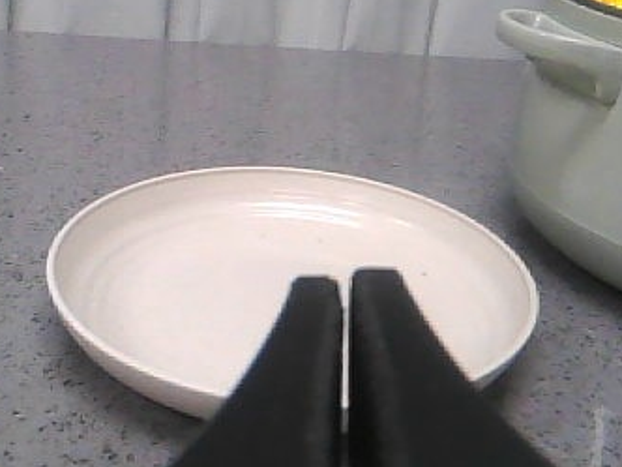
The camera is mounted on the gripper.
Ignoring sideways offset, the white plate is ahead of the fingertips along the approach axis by 24.5 cm.
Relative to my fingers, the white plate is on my left.
